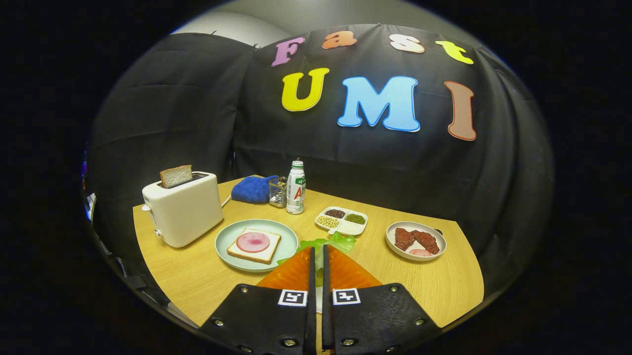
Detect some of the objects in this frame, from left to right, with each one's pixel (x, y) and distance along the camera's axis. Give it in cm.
1. pink ham slice: [249, 242]; 33.6 cm
2. blue cloth: [252, 189]; 60.0 cm
3. white bread slice: [265, 256]; 30.2 cm
4. light green plate: [287, 248]; 35.9 cm
5. yellow letter: [290, 101]; 79.7 cm
6. white bottle: [296, 179]; 52.5 cm
7. white divided dish: [344, 227]; 48.3 cm
8. fried chicken piece: [404, 239]; 40.6 cm
9. fried chicken piece: [424, 238]; 39.6 cm
10. white bowl: [441, 243]; 35.5 cm

